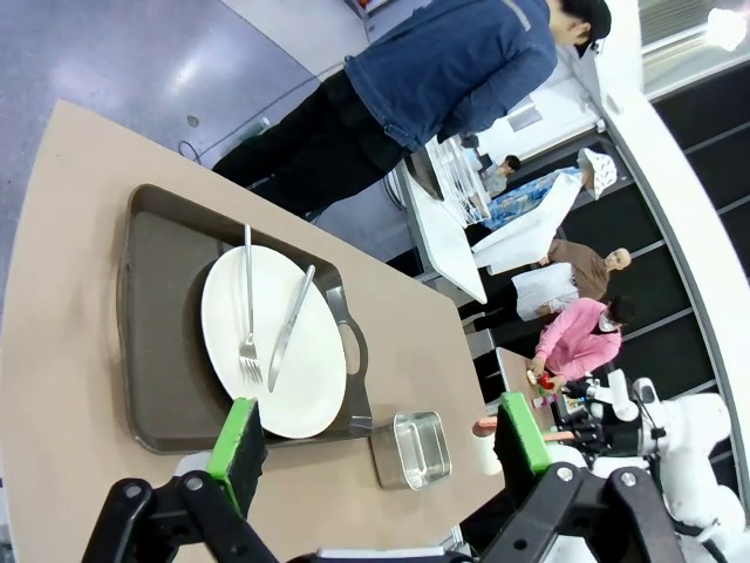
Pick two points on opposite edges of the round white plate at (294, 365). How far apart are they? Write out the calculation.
Actual size ≈ 25.1 cm
Edge pixels: (228, 252), (318, 432)
Apparent size = sqrt((318 - 228)^2 + (432 - 252)^2) = 201 px
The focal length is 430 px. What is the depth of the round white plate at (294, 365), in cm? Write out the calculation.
Distance = focal length * actual size / apparent size = 430 * 25.1 / 201 = 53.7 cm
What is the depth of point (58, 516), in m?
0.231
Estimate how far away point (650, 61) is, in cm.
328.5
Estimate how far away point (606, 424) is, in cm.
57.9
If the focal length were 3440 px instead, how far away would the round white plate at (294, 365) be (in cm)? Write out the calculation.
Distance = focal length * actual size / apparent size = 3440 * 25.1 / 201 = 429.6 cm
